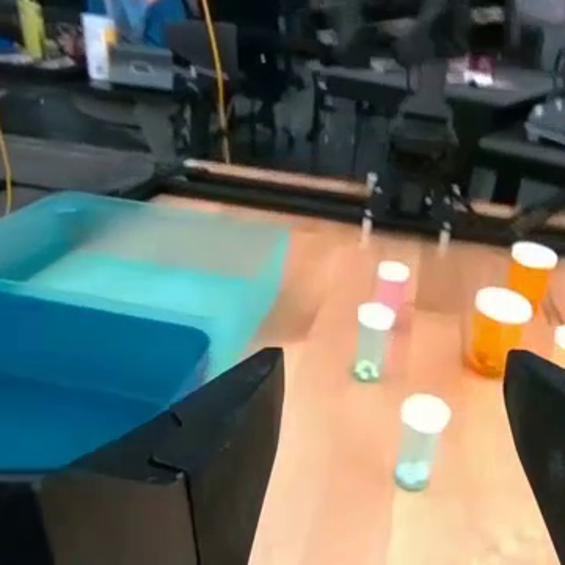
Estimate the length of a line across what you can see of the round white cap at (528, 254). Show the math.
Real size: about 4.6 cm
Edges: (511, 251), (556, 259)
Size in pixels = sqrt((556 - 511)^2 + (259 - 251)^2) = 46 px
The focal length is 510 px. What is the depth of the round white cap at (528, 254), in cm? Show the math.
Depth = focal length * real size / size in pixels = 510 * 4.6 / 46 = 51.0 cm
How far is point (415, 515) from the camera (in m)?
0.31
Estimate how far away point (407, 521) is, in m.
0.31
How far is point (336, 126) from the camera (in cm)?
364.9
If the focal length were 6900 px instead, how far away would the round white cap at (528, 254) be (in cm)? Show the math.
Depth = focal length * real size / size in pixels = 6900 * 4.6 / 46 = 690.0 cm
